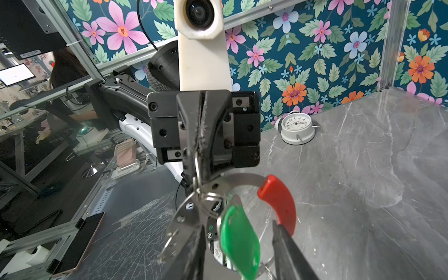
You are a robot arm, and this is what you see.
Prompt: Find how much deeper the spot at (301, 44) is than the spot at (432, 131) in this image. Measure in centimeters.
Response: 16.4

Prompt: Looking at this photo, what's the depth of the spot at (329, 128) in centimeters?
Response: 58.7

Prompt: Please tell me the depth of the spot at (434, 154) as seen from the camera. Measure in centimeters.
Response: 39.4

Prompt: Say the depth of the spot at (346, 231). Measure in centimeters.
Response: 35.5

